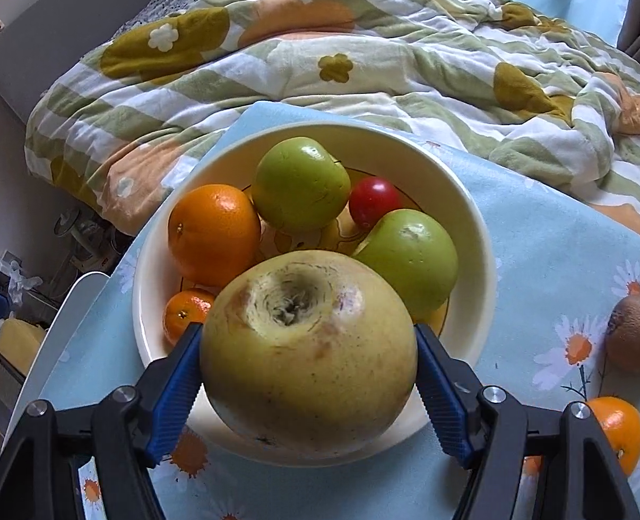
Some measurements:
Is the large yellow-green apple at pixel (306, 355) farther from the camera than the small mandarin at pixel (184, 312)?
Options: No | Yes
No
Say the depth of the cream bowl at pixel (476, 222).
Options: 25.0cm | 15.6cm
15.6cm
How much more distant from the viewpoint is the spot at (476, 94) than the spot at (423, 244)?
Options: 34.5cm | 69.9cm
34.5cm
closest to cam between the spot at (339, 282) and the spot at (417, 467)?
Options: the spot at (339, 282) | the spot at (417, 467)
the spot at (339, 282)
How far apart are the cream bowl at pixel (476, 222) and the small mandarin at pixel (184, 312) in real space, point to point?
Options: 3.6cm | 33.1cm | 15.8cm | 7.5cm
15.8cm
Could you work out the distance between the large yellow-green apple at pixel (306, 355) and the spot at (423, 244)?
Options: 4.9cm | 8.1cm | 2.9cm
8.1cm
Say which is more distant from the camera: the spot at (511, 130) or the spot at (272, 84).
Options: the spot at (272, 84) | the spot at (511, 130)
the spot at (272, 84)
